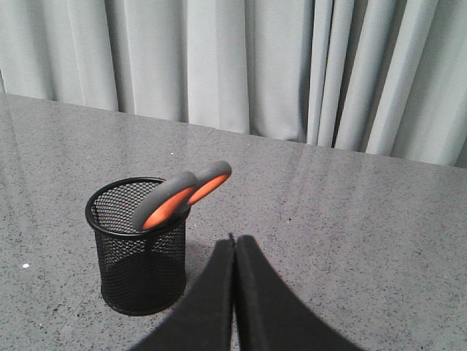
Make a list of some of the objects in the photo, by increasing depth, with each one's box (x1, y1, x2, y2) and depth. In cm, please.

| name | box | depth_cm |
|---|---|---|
| gray and orange scissors | [132, 161, 231, 230] | 23.9 |
| black mesh pen holder | [85, 178, 189, 316] | 30.8 |
| white curtain | [0, 0, 467, 167] | 61.6 |

